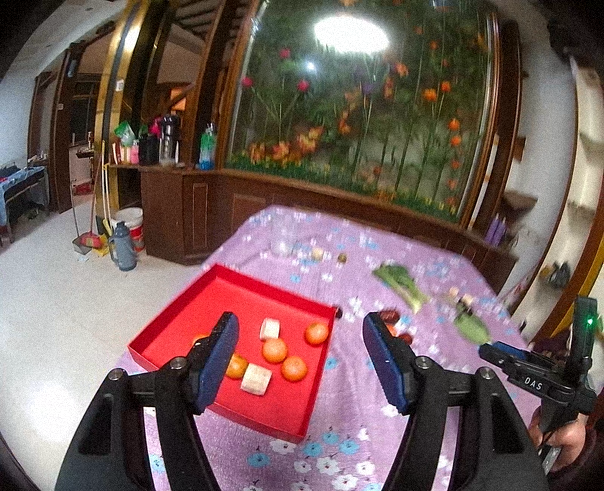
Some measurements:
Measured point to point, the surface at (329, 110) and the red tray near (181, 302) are 1.380 metres apart.
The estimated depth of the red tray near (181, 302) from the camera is 0.318 metres.
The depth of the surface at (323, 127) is 1.292 metres.
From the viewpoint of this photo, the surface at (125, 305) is 1.145 metres away.
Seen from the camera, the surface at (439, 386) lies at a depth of 0.057 metres.
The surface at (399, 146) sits 1.312 metres from the camera.
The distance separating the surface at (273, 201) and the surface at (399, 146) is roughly 0.924 metres.
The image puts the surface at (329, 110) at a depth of 1.233 metres.
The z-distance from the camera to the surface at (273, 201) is 1.483 metres.
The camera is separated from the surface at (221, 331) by 0.096 metres.
